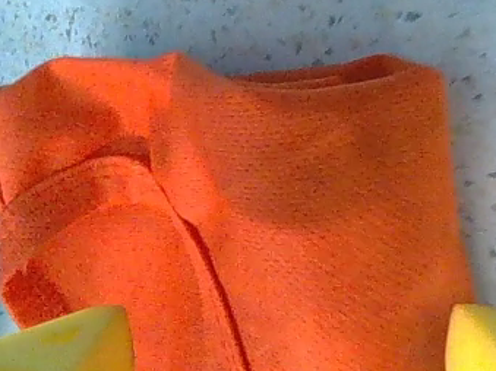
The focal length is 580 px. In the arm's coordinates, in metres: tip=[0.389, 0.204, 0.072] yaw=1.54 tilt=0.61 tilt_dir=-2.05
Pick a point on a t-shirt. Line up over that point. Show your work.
T-shirt: pixel (293, 205)
Going straight down, the gripper lands at: (348, 280)
Offset right in the image: about -0.012 m
Offset up in the image: about 0.014 m
Image right, in the arm's axes = (cos(yaw), sin(yaw)) = (cos(1.54), sin(1.54)) = (0.031, 1.000)
Image up, in the arm's axes = (-sin(yaw), cos(yaw)) = (-1.000, 0.031)
Move = offset right * image right + offset up * image up = -0.012 * (0.031, 1.000) + 0.014 * (-1.000, 0.031) = (-0.014, -0.012) m
New position = tip + move = (0.389, 0.204) + (-0.014, -0.012) = (0.375, 0.192) m
Distance to move = sqrt((-0.014)^2 + (-0.012)^2) = 0.018 m
Already lined up (within 0.02 m)? 0.018 < 0.02, so yes
